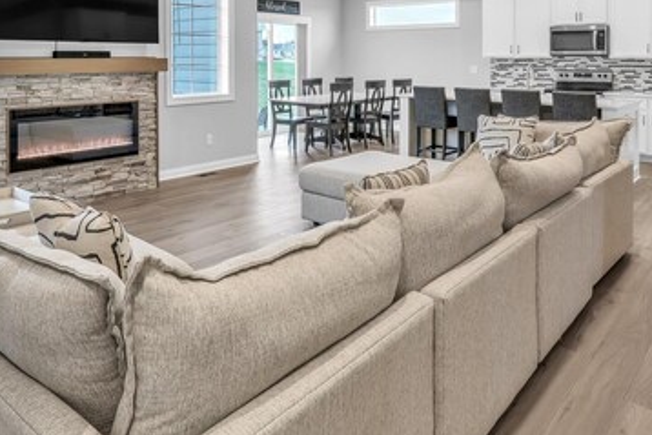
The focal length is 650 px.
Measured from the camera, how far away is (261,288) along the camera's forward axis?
48.8 inches

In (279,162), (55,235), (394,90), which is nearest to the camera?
(55,235)

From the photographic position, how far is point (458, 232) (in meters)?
2.01

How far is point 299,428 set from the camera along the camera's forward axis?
4.08 ft

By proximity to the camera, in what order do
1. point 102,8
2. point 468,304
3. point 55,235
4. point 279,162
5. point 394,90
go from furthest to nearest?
point 394,90, point 279,162, point 102,8, point 468,304, point 55,235

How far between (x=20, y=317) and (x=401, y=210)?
977 millimetres

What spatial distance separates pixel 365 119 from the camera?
30.4ft

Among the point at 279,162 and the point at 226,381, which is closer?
the point at 226,381

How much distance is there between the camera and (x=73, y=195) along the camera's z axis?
5.87 m

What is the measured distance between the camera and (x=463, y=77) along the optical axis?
34.0ft

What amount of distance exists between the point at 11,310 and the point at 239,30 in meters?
6.76

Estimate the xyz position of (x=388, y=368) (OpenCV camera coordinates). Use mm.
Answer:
(142, 346, 1537)

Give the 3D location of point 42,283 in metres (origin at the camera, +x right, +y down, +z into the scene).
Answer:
(-0.53, 0.12, 1.20)

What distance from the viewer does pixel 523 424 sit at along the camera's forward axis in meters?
2.33

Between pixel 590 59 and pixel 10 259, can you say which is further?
pixel 590 59

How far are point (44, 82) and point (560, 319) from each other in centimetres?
464

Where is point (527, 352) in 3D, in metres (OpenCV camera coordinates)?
(0.73, 0.48, 2.44)

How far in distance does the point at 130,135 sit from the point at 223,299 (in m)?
5.58

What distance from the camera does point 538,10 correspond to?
894 centimetres

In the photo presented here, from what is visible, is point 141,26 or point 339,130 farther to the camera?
point 339,130

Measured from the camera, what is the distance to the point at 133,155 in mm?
6374

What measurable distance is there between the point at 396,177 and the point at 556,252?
0.91 metres

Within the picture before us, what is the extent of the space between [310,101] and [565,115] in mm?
3466
